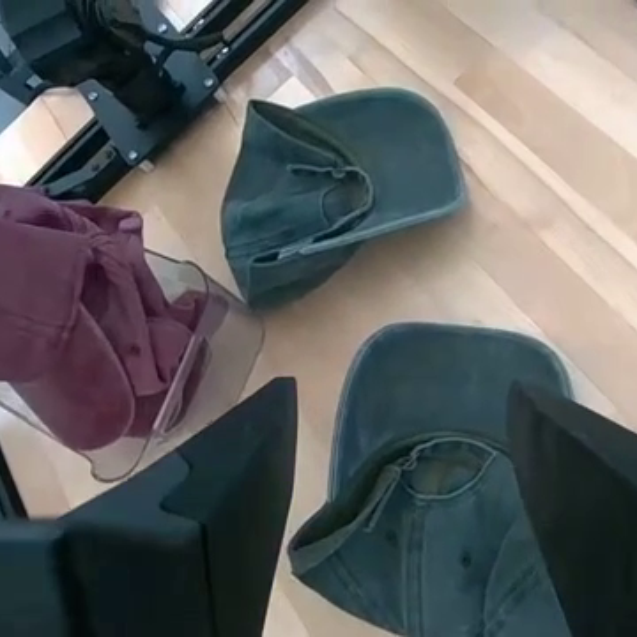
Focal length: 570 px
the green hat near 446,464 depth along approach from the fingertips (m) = 0.246
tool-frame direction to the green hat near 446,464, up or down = down
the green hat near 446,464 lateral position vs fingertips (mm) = 56 right
